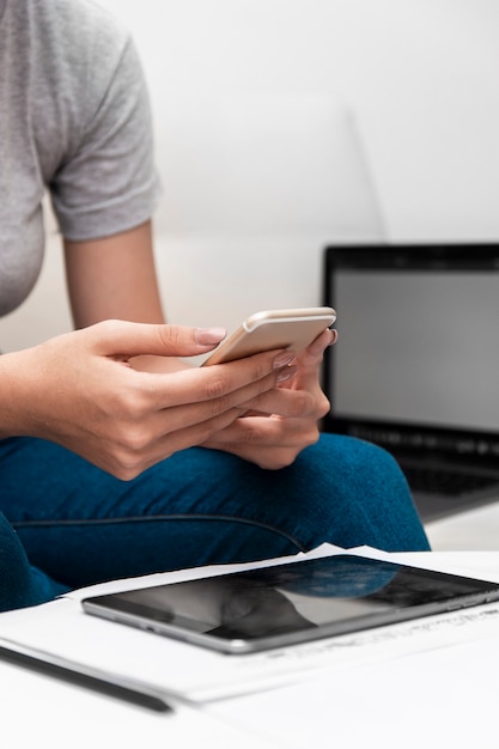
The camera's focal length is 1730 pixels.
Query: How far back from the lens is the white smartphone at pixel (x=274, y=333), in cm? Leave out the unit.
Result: 115.2
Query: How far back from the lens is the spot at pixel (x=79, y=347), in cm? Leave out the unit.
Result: 121.4
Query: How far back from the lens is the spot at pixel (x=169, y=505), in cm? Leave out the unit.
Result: 140.3
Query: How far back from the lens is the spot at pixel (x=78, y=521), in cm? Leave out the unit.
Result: 143.7
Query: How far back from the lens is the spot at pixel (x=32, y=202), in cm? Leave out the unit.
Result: 156.8
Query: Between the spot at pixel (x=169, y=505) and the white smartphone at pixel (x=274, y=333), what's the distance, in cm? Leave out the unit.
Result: 29.6
